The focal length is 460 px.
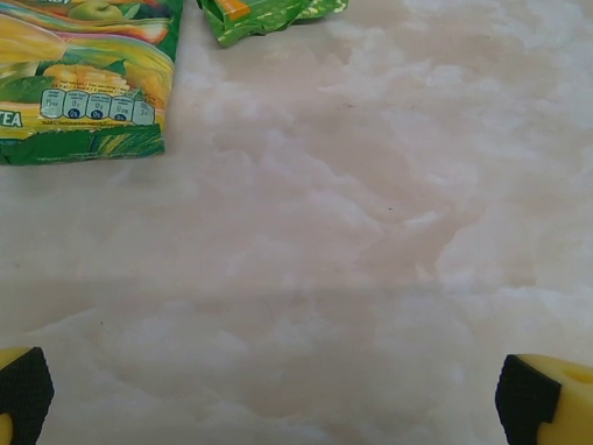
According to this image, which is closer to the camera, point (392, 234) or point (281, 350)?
point (281, 350)

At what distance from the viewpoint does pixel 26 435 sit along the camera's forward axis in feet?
0.28

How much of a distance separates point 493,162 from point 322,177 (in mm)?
71

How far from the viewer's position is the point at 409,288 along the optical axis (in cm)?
15.9

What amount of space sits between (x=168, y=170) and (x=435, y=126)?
0.378ft

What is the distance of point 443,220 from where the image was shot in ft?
0.57

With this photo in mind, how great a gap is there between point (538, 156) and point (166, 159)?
15.4cm

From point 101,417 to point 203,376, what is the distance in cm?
3.1

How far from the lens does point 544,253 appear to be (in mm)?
169

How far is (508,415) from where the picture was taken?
9.2cm

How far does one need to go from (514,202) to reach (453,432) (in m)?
0.09

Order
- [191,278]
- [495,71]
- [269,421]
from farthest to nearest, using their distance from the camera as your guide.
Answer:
[495,71] > [191,278] > [269,421]

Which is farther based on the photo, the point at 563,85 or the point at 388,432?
the point at 563,85

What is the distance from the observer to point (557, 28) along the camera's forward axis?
24.3 centimetres

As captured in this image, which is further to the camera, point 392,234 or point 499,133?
point 499,133

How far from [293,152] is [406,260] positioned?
64 mm

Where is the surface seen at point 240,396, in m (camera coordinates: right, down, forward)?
(-0.017, 0.052, 0.137)

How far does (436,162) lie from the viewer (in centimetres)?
19.0

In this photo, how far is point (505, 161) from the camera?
0.628ft

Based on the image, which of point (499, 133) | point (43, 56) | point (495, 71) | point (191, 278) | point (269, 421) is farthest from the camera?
point (495, 71)

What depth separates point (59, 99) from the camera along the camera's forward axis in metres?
0.17

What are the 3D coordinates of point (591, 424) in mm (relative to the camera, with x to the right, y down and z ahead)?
(43, 30, 71)

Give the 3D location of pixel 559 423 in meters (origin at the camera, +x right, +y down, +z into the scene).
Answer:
(0.043, 0.033, 0.078)
